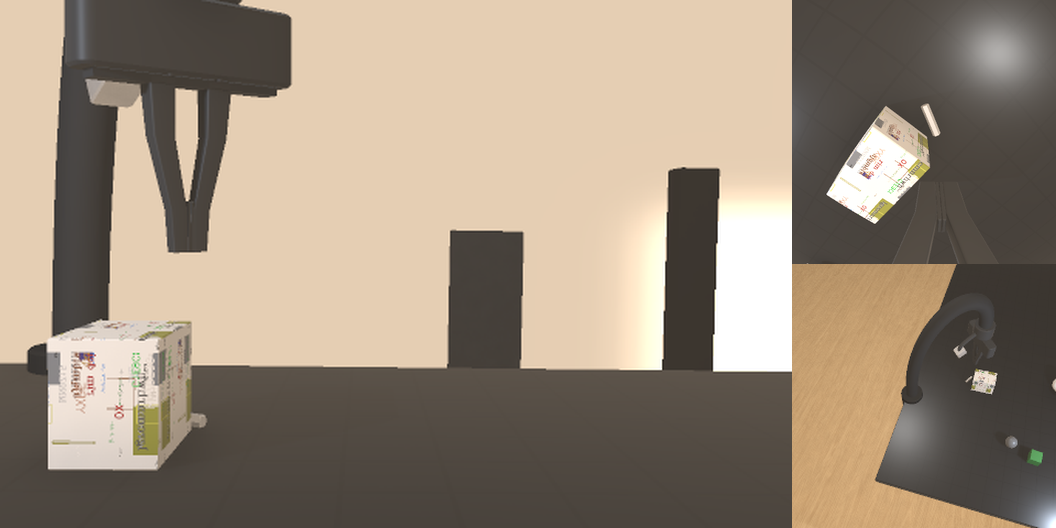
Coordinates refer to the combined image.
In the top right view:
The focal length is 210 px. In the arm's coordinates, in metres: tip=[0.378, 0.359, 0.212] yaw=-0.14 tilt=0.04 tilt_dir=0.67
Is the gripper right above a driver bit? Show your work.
Driver bit: at (930, 119)
Where the gripper would land: (929, 127)
Offset right in the picture ~ 0.000 m
Offset up in the picture ~ 0.011 m
Picture right, in the arm's axes = (cos(yaw), sin(yaw)) = (cos(-0.14), sin(-0.14)) = (0.990, -0.140)
Picture up, in the arm's axes = (-sin(yaw), cos(yaw)) = (0.140, 0.990)
Move = offset right * picture right + offset up * picture up = 0.000 * (0.990, -0.140) + 0.011 * (0.140, 0.990) = (0.002, 0.011) m
Goal = tip + move = (0.378, 0.359) + (0.002, 0.011) = (0.380, 0.370) m
Length of the move = sqrt(0.002**2 + 0.011**2) = 0.011 m
Lined up (within 0.02 m)? 0.011 < 0.02, so yes
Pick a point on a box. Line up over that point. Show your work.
Box: at (882, 167)
Where the gripper would land: (929, 127)
Offset right in the picture ~ -0.043 m
Offset up in the picture ~ -0.010 m
Picture right, in the arm's axes = (cos(yaw), sin(yaw)) = (cos(-0.14), sin(-0.14)) = (0.990, -0.140)
Picture up, in the arm's axes = (-sin(yaw), cos(yaw)) = (0.140, 0.990)
Move = offset right * picture right + offset up * picture up = -0.043 * (0.990, -0.140) + (-0.010) * (0.140, 0.990) = (-0.044, -0.004) m
Goal = tip + move = (0.378, 0.359) + (-0.044, -0.004) = (0.334, 0.355) m
Length of the move = sqrt((-0.044)**2 + (-0.004)**2) = 0.044 m
Already lined up (within 0.02 m)? 0.044 >= 0.02, so no
